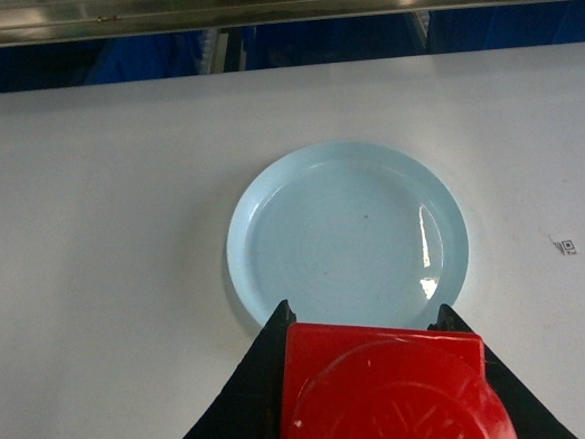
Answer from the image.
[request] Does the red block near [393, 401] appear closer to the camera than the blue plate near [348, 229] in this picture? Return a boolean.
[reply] True
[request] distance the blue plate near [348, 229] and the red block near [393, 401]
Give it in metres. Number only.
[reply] 0.301
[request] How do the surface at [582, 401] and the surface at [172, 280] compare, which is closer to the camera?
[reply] surface at [582, 401]
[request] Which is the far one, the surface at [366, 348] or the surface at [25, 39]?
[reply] surface at [25, 39]
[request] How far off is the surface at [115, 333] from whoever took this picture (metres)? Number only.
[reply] 0.339
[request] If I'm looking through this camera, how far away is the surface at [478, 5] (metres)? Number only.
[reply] 0.370
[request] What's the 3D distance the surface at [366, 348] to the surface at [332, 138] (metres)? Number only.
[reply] 0.357
